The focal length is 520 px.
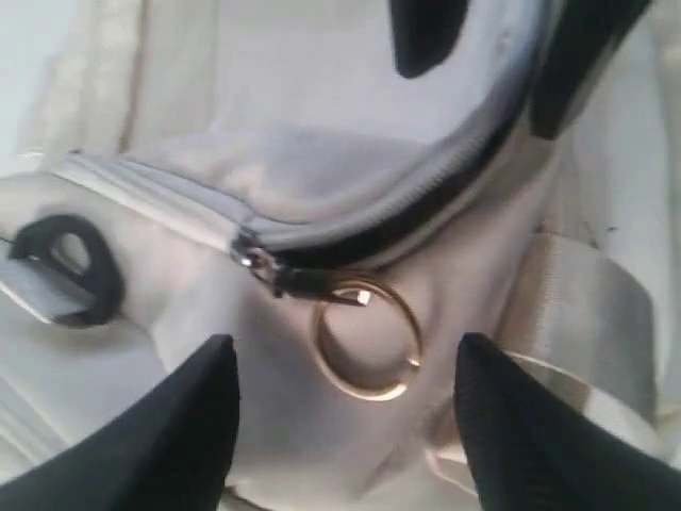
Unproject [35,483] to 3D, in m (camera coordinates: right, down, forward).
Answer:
(-0.037, 0.031, 0.064)

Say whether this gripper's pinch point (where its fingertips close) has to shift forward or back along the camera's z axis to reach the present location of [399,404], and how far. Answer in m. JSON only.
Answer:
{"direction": "forward", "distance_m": 0.026}

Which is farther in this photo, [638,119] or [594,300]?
[638,119]

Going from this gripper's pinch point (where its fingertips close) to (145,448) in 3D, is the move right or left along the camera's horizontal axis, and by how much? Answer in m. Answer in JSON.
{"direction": "left", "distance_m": 0.029}

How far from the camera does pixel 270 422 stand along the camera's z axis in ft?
0.490

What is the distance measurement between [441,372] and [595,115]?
0.192 meters

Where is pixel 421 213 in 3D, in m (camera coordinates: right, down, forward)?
(0.023, -0.005, 0.144)

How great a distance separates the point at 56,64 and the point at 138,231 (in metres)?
0.389

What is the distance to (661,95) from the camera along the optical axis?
27.0 centimetres

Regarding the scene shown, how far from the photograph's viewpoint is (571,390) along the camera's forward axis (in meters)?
0.154

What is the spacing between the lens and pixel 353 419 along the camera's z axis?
0.488 feet

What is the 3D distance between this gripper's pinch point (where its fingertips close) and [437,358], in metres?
0.036

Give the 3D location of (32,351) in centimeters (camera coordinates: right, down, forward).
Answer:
(-10.5, 4.1, 18.1)

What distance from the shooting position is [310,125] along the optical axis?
276 millimetres

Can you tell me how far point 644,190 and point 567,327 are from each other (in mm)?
151

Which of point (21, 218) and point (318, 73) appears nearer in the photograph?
point (21, 218)

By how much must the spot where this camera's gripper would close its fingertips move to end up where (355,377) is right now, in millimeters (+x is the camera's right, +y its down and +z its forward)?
(3, 10, 30)

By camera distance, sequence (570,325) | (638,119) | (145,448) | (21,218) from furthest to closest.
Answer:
(638,119), (21,218), (570,325), (145,448)

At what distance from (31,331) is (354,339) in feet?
0.392

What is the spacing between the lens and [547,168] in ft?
0.526

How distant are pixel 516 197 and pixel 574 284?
1.17 inches

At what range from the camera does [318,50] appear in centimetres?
28.7

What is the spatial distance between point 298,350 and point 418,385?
3.6cm

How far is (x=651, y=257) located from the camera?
24.9 cm

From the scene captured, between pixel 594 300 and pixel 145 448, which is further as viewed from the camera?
pixel 594 300

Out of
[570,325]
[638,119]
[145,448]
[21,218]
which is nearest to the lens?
[145,448]

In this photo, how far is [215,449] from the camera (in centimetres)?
11.1
